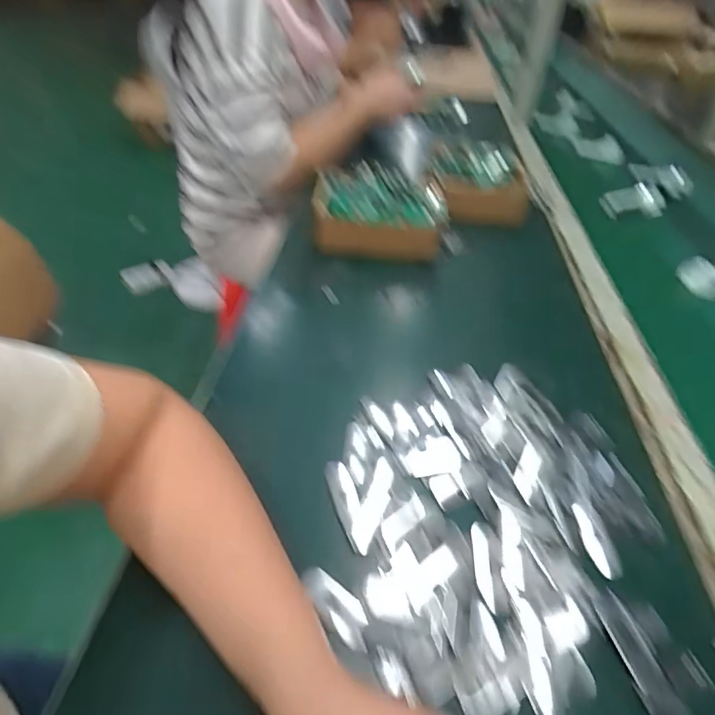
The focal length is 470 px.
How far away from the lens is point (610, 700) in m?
0.271

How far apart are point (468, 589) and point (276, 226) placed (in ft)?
2.440

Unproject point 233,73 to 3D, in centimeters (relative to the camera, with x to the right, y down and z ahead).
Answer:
(-18.7, -42.9, 71.0)

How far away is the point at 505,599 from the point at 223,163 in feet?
2.656

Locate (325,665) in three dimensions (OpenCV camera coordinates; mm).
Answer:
(-16, 158, 241)

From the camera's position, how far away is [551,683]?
0.276m

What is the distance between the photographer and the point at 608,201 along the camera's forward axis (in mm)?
755

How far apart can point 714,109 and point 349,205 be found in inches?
37.64

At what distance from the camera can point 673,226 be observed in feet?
2.439

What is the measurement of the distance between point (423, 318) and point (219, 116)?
0.466 meters

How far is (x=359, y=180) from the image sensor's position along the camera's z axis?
0.634 meters

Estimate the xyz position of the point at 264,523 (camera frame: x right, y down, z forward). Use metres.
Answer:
(-0.060, 0.107, 0.304)

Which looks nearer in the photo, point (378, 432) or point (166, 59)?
point (378, 432)

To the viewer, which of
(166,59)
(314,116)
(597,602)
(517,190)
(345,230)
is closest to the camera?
(597,602)

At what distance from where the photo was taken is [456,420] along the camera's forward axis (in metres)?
0.417

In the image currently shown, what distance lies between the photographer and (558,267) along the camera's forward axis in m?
0.733

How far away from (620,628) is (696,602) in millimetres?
60

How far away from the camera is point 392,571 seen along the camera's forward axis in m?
0.315

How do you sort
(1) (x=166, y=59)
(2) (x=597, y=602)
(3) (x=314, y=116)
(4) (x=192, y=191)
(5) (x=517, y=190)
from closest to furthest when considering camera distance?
(2) (x=597, y=602) → (5) (x=517, y=190) → (3) (x=314, y=116) → (4) (x=192, y=191) → (1) (x=166, y=59)

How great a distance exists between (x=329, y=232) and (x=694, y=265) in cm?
47.7

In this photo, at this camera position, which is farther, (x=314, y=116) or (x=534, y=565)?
(x=314, y=116)

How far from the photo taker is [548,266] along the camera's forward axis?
2.415ft

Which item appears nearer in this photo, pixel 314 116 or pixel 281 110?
pixel 281 110
